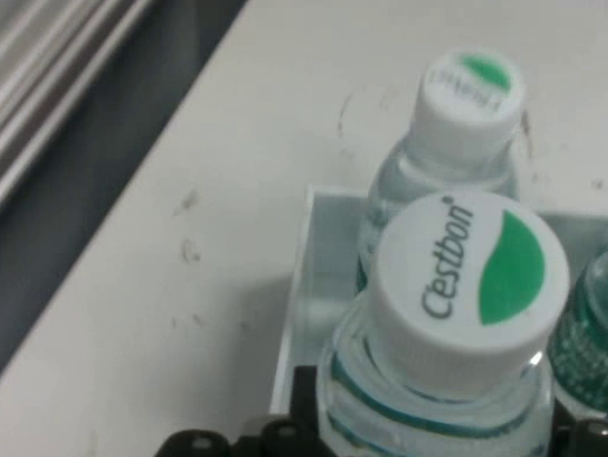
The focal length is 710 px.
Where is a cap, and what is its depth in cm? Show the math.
Pixel: (470, 98)
Opposite edges: (458, 159), (479, 50)
Apparent span = sqrt((479 - 458)^2 + (159 - 50)^2) = 111 px
Physical span ≈ 3.5 cm
Depth = focal length * physical span / apparent span = 710 * 3.5 / 111 = 22.4 cm
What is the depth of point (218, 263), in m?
0.415
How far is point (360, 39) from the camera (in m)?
0.507
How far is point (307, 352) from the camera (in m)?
0.377
